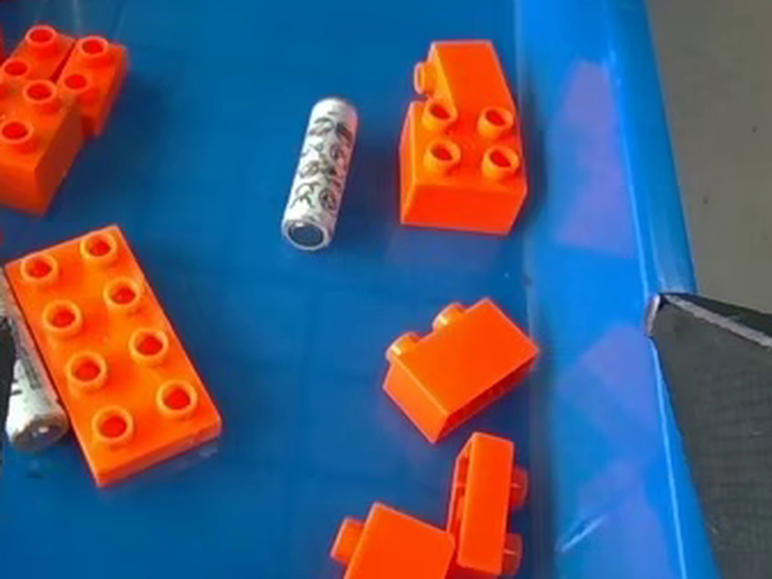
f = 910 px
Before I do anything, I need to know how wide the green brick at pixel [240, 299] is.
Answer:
No green brick in view, so I can't say.
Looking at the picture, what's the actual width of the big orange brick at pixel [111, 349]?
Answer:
1.1 in
